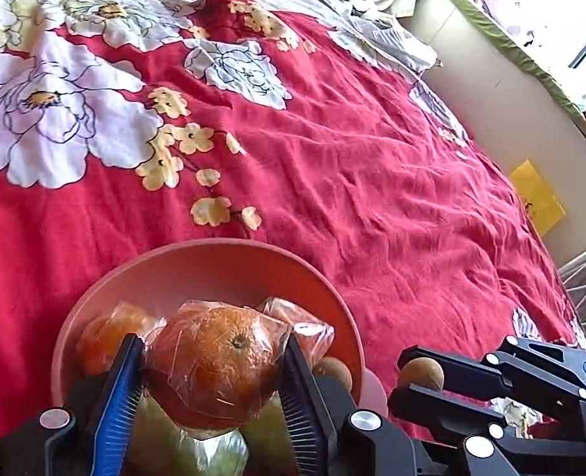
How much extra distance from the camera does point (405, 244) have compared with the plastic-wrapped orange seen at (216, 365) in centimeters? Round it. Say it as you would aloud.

twenty centimetres

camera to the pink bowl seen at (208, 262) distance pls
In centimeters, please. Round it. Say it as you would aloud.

nineteen centimetres

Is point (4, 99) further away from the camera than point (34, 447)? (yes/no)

yes

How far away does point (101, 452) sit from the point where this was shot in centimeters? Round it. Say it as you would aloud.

six centimetres

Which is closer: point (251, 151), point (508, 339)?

point (508, 339)

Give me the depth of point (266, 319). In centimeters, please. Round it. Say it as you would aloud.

twelve centimetres

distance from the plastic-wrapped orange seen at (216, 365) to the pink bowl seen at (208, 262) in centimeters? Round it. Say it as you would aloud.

ten centimetres

